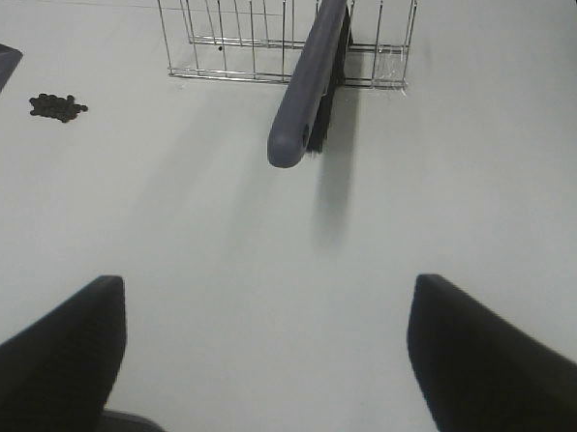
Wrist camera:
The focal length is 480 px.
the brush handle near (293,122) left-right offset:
0.024 meters to the right
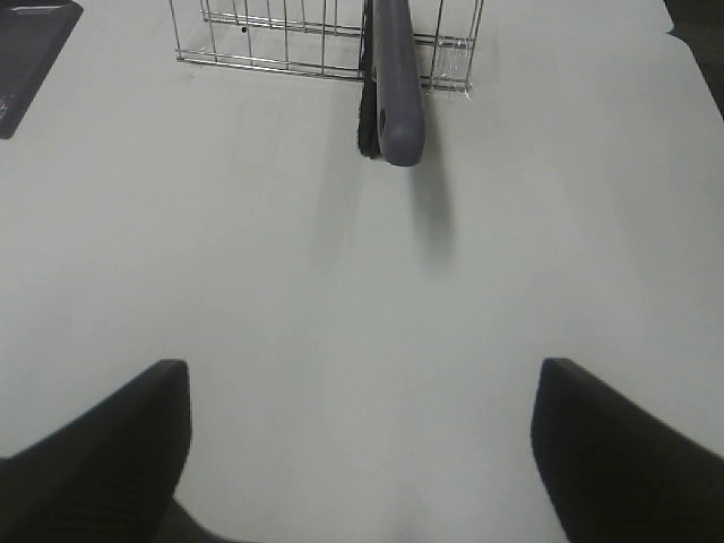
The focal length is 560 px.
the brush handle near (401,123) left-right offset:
0.026 meters to the right
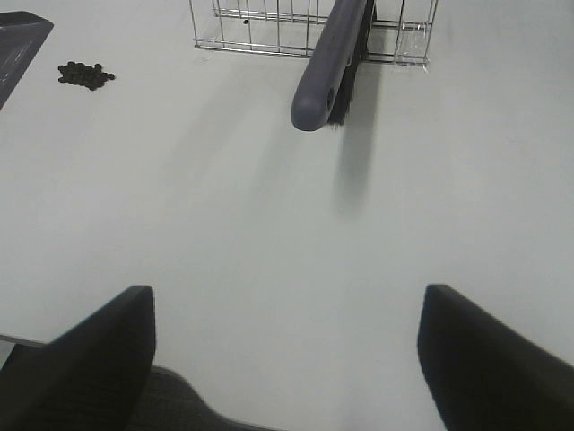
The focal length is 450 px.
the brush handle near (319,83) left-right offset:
0.029 meters to the right
